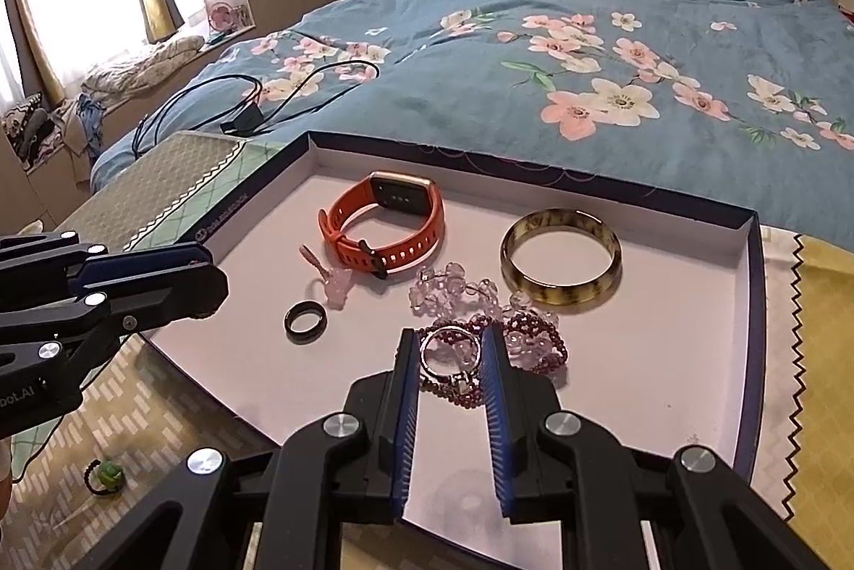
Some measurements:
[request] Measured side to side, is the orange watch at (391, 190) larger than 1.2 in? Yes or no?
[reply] yes
